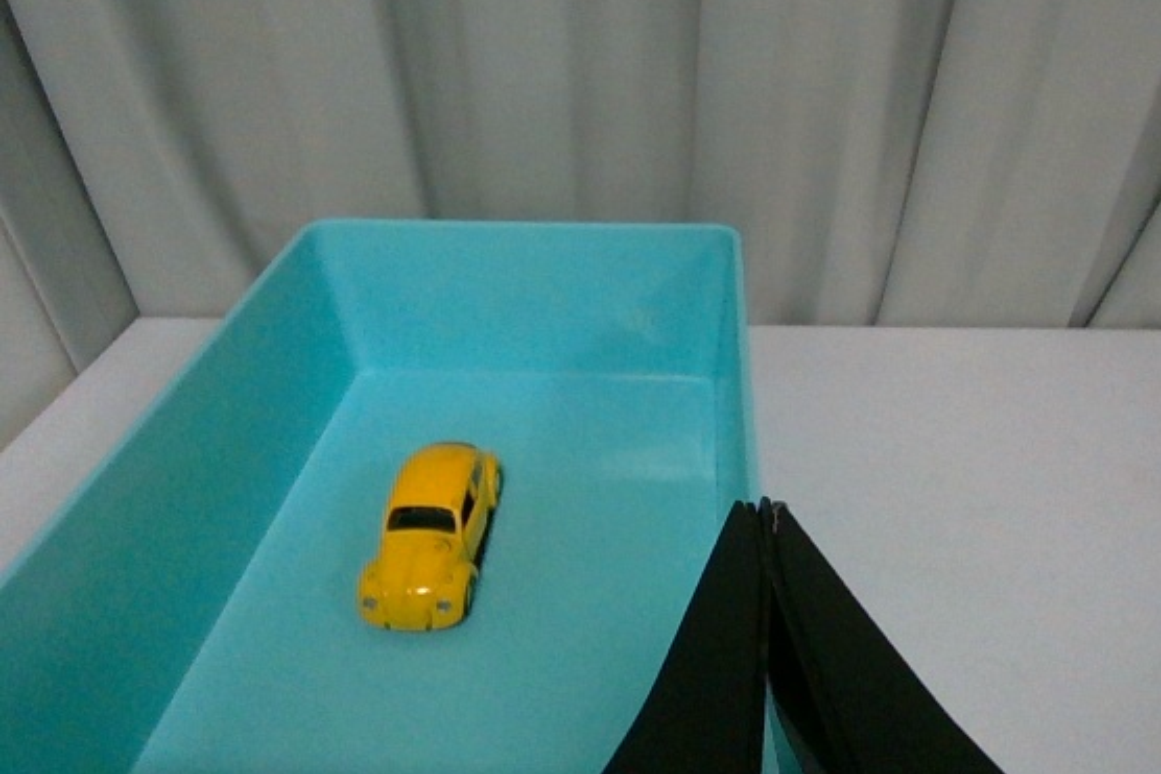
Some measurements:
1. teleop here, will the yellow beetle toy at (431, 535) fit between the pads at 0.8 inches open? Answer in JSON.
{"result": false}
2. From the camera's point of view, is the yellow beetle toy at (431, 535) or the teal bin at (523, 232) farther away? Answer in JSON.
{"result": "teal bin"}
